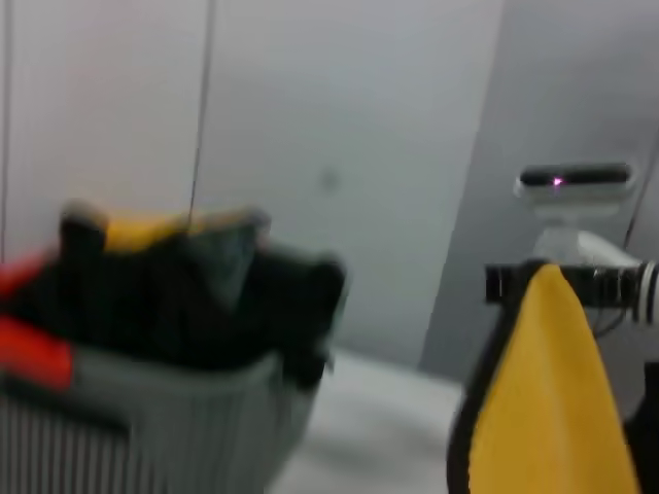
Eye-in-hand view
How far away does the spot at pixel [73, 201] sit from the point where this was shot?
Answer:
62.4 cm
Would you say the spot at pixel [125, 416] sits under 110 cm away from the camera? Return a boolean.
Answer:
true
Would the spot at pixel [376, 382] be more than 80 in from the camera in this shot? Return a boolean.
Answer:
false
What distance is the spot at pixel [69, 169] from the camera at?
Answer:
60.9 cm
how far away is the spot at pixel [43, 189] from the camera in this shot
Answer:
57.7 cm
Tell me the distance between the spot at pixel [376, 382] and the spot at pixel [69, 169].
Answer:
46.9 cm
